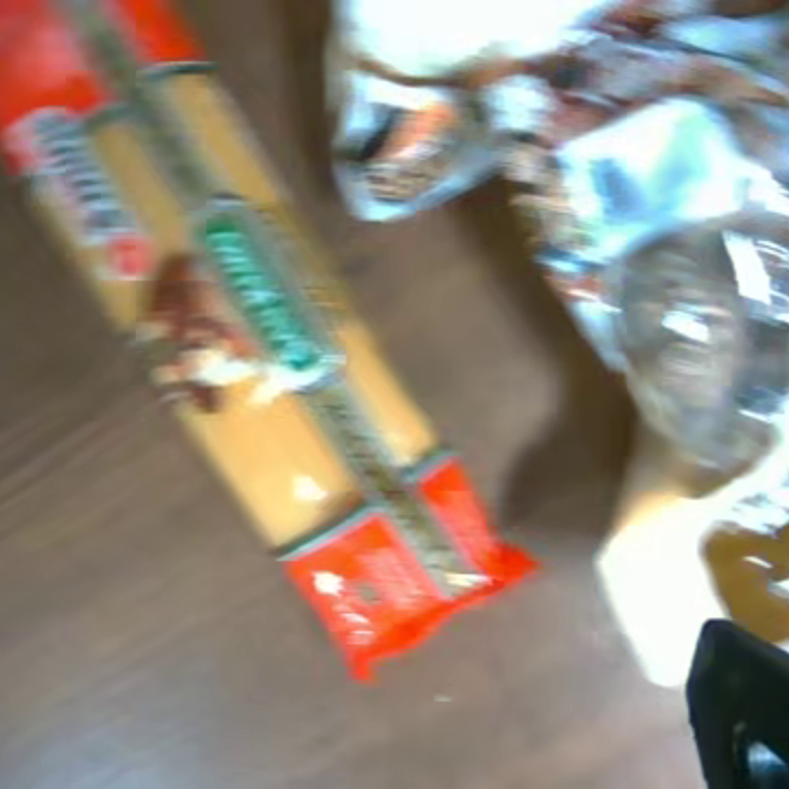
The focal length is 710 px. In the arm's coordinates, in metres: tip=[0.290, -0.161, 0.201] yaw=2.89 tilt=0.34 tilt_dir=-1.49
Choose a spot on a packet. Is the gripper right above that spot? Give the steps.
Packet: at (79, 75)
Where the gripper would land: (397, 430)
Gap right in the picture ~ -0.122 m
Gap up in the picture ~ 0.136 m
Picture right, in the arm's axes = (cos(yaw), sin(yaw)) = (cos(2.89), sin(2.89)) = (-0.969, 0.249)
Picture up, in the arm's axes = (-sin(yaw), cos(yaw)) = (-0.249, -0.969)
Move = gap right * picture right + gap up * picture up = -0.122 * (-0.969, 0.249) + 0.136 * (-0.249, -0.969) = (0.084, -0.162) m
Goal = tip + move = (0.290, -0.161) + (0.084, -0.162) = (0.374, -0.323) m
Distance to move = sqrt(0.084**2 + (-0.162)**2) = 0.182 m
Lined up (within 0.02 m)? 0.182 >= 0.02, so no
